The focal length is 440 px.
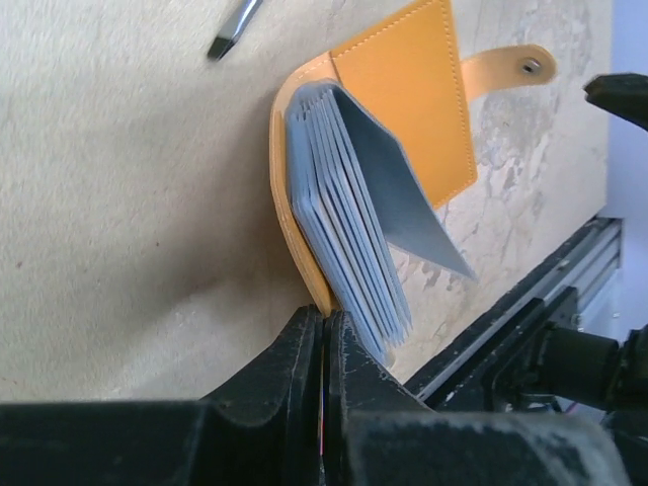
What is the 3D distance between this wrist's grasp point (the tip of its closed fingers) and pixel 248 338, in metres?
0.054

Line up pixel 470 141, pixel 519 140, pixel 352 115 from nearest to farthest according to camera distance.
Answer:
pixel 352 115 < pixel 470 141 < pixel 519 140

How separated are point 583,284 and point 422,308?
327 millimetres

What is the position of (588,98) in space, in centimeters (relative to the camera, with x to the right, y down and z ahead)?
(11.2, -6.1, 17.6)

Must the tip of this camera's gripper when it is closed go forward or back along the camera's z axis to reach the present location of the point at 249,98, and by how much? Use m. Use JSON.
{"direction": "forward", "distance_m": 0.027}

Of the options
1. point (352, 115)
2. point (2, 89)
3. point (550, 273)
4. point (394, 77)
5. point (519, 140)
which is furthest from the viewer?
point (550, 273)

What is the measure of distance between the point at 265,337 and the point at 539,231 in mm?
309

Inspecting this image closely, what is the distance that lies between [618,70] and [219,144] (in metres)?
0.560

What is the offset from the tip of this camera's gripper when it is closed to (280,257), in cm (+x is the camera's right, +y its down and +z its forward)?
(-2.0, -1.9, 4.7)

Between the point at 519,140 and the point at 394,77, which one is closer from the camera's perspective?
the point at 394,77

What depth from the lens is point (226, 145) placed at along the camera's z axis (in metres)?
0.171

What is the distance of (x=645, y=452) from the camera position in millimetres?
638

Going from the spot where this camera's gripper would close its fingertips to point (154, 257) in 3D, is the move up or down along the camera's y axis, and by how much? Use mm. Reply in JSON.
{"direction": "up", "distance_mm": 20}

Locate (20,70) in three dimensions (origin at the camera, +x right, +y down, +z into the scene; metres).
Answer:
(-0.084, -0.048, 0.126)

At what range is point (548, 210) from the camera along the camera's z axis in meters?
0.406

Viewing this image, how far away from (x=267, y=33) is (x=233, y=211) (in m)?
0.073

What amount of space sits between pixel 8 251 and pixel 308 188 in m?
0.087

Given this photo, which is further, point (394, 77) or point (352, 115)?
point (394, 77)

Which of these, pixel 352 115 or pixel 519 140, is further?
pixel 519 140

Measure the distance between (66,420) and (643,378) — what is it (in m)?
0.376

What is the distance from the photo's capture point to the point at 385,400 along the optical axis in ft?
0.243

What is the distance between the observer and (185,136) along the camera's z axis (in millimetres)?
160

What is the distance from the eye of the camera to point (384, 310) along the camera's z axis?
149 mm

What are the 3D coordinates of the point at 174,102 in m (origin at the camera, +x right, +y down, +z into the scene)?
(-0.052, -0.049, 0.155)

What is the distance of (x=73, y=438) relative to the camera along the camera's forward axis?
32 mm

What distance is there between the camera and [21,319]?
13.2 cm

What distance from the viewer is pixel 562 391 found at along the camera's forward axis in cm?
35.4
